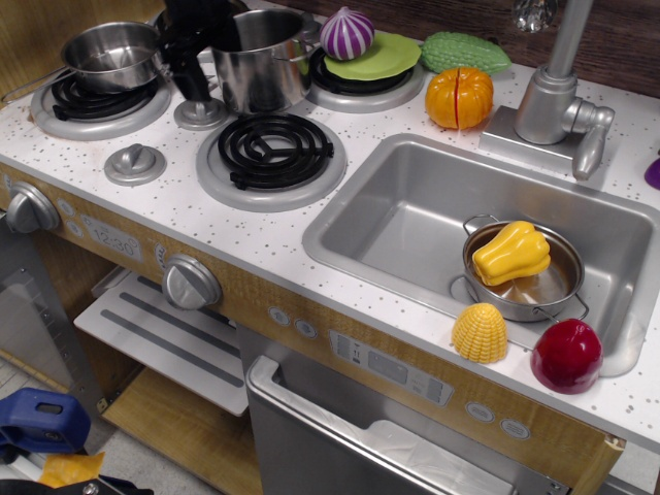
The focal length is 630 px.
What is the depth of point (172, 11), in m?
0.530
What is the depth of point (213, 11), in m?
0.516
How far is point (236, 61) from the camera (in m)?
0.592
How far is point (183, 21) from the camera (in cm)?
53.2
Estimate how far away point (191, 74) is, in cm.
53.5
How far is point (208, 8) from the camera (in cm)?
51.2
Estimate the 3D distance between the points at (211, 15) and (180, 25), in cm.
3.3
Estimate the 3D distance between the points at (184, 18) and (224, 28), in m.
0.048
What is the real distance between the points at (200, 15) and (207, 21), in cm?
0.7
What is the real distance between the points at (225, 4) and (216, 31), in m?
0.044
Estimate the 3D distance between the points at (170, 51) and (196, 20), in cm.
3.4
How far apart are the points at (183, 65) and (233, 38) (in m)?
0.070
